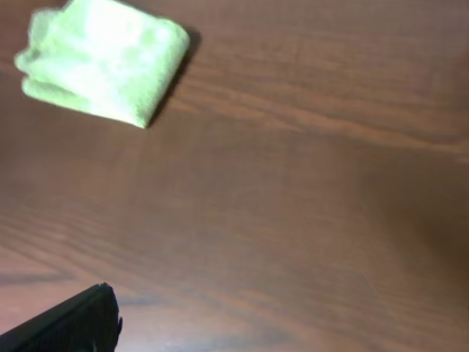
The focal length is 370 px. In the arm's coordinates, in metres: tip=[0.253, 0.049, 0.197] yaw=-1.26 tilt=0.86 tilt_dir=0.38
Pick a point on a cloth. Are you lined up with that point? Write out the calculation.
Cloth: at (99, 61)
Spot straight below the gripper: (309, 335)
Offset right in the picture: about -0.199 m
Offset up in the picture: about 0.246 m
Picture right, in the arm's axes = (cos(yaw), sin(yaw)) = (cos(-1.26), sin(-1.26)) = (0.306, -0.952)
Picture up, in the arm's axes = (-sin(yaw), cos(yaw)) = (0.952, 0.306)
Move = offset right * picture right + offset up * picture up = -0.199 * (0.306, -0.952) + 0.246 * (0.952, 0.306) = (0.173, 0.265) m
Goal = tip + move = (0.253, 0.049) + (0.173, 0.265) = (0.426, 0.314) m
Distance to move = sqrt(0.173^2 + 0.265^2) = 0.316 m
Lined up (within 0.02 m)? 0.316 >= 0.02, so no
